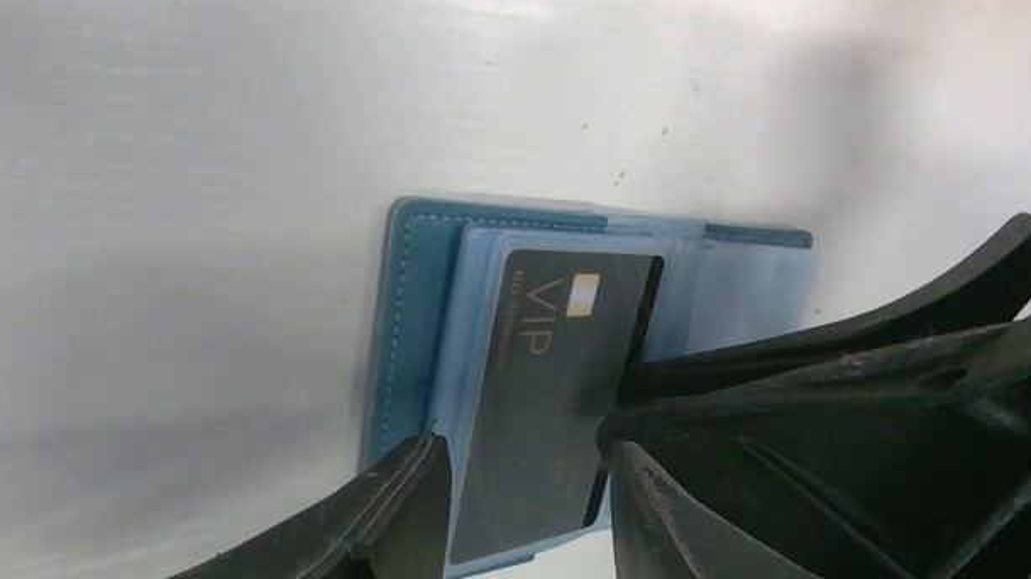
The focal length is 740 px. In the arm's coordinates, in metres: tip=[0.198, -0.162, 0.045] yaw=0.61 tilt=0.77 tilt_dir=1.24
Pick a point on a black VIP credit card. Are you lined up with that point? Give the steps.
Black VIP credit card: pixel (578, 295)
Where the gripper would land if lowered vertically: (445, 390)
Gap right in the picture ≈ 0.038 m
Gap up in the picture ≈ 0.016 m
Picture right, in the arm's axes = (cos(yaw), sin(yaw)) = (cos(0.61), sin(0.61)) = (0.820, 0.573)
Picture up, in the arm's axes = (-sin(yaw), cos(yaw)) = (-0.573, 0.820)
Move = gap right * picture right + gap up * picture up = 0.038 * (0.820, 0.573) + 0.016 * (-0.573, 0.820) = (0.022, 0.035) m
Goal = tip + move = (0.198, -0.162) + (0.022, 0.035) = (0.220, -0.127) m
Distance to move = sqrt(0.022^2 + 0.035^2) = 0.041 m
Lined up (within 0.02 m)? 0.041 >= 0.02, so no
